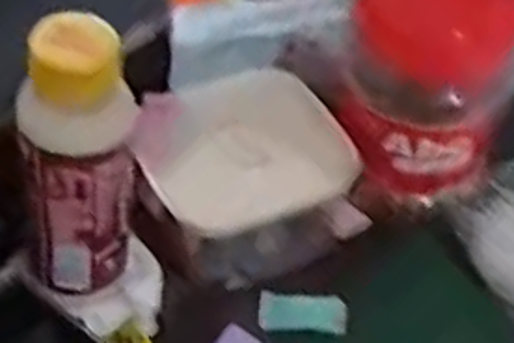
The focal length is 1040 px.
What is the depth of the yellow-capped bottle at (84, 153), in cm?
51.9
